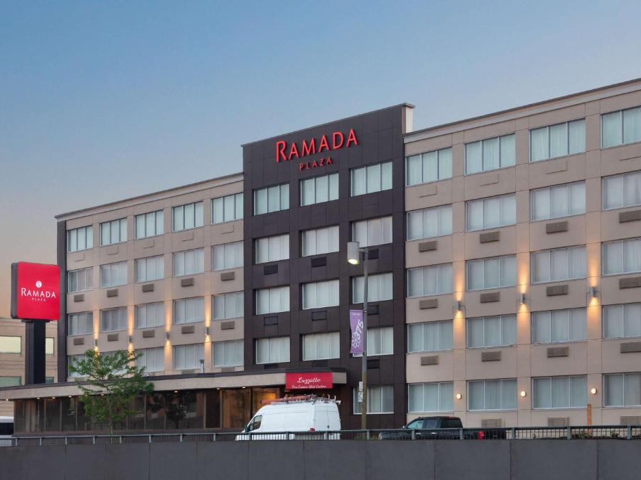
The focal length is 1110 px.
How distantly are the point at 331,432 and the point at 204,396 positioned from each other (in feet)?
126

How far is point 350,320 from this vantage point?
196 ft

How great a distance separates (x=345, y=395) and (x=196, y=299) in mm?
15324

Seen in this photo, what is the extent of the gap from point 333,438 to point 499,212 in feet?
91.0

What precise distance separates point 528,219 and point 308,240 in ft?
52.8

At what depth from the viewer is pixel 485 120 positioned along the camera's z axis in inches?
2347

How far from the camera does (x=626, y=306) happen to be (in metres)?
53.8

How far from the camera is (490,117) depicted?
59.3 m

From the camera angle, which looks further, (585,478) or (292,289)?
(292,289)

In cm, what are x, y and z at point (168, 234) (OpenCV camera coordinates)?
(-1072, -40, 7797)

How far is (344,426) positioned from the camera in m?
65.0

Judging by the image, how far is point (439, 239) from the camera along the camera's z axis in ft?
203

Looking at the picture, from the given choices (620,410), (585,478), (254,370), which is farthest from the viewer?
(254,370)

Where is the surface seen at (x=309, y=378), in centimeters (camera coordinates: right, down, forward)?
(-65, 801, 6394)

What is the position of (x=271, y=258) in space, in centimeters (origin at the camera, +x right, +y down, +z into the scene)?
(-317, 118, 7105)

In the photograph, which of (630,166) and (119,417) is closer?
(630,166)

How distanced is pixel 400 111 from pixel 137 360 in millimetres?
27814

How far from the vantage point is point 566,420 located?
55129 millimetres

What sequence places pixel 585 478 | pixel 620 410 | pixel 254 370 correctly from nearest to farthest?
pixel 585 478, pixel 620 410, pixel 254 370

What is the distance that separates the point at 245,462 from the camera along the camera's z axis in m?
35.5

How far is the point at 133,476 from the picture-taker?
130 feet

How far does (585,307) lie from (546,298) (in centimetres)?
223

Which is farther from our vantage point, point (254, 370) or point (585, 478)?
point (254, 370)
